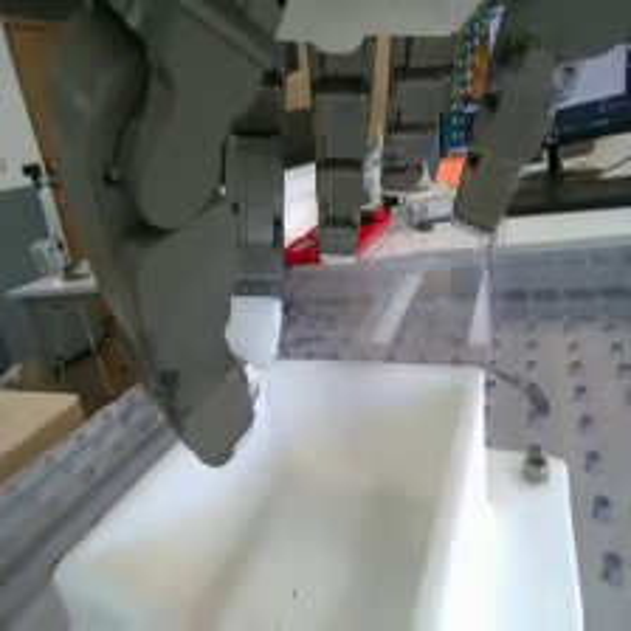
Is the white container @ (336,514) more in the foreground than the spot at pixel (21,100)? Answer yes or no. Yes
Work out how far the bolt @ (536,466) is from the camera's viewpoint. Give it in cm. The depth is 16.1 centimetres.
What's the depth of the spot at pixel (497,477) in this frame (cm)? Maybe 16.3 centimetres.
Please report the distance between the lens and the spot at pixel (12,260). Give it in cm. 232.0 centimetres.
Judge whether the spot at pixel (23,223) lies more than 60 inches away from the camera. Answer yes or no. Yes
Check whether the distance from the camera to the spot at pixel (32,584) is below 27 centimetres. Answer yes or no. Yes
